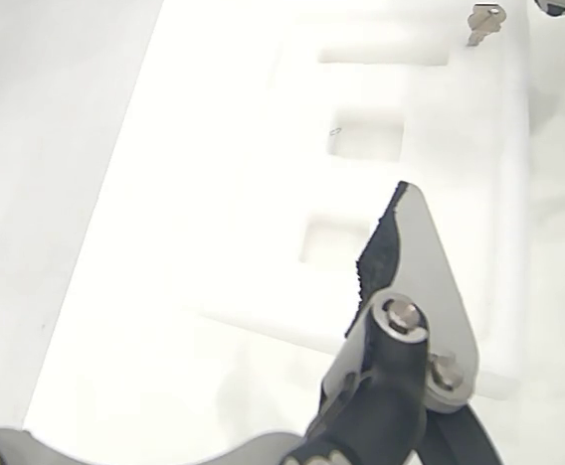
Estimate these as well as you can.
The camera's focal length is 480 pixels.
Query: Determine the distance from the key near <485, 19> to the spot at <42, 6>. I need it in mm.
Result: The key near <485, 19> and the spot at <42, 6> are 1905 mm apart.
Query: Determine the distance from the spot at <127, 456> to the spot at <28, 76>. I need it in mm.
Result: The spot at <127, 456> and the spot at <28, 76> are 1592 mm apart.
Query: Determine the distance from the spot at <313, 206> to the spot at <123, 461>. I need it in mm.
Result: The spot at <313, 206> and the spot at <123, 461> are 218 mm apart.
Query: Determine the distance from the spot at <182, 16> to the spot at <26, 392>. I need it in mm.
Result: The spot at <182, 16> and the spot at <26, 392> are 901 mm apart.
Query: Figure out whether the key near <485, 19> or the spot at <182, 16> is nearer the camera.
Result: Comparing how far the spot at <182, 16> and the key near <485, 19> are from the camera, the nearer is the key near <485, 19>.
